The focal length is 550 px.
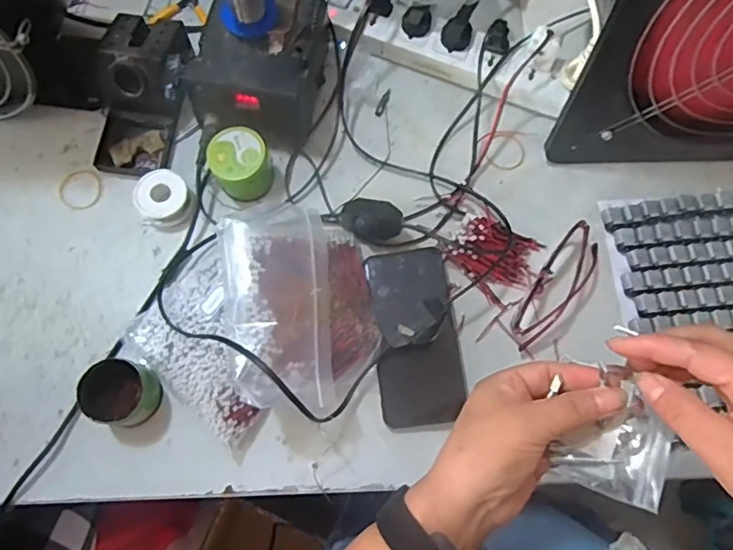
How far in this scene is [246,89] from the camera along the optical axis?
1.704 feet

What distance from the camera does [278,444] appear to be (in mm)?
508

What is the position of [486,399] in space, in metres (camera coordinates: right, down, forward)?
(0.073, 0.076, 0.339)

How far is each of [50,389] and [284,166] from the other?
0.320 m

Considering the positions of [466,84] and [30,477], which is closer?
[30,477]

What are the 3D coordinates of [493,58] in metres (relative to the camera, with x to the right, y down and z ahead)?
(0.137, -0.234, 0.600)

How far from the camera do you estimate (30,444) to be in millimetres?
498

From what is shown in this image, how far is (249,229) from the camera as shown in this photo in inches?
18.30

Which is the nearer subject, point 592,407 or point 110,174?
point 592,407

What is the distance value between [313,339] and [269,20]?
1.027ft

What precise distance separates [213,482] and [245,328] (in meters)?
0.159

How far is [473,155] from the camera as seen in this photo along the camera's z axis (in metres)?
0.588

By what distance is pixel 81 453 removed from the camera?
0.498 m

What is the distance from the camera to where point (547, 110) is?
1.992 feet

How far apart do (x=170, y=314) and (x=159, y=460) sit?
0.135m

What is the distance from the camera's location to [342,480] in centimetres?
50.0

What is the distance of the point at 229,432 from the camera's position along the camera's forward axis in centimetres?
48.5

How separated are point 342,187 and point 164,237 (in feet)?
0.627

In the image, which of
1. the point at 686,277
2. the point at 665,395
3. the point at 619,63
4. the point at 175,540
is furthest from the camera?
the point at 175,540

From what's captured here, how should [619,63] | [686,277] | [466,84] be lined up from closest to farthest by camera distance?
[619,63] < [686,277] < [466,84]

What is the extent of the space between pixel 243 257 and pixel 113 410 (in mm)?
183

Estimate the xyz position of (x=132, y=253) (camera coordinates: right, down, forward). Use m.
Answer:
(-0.238, -0.022, 0.556)
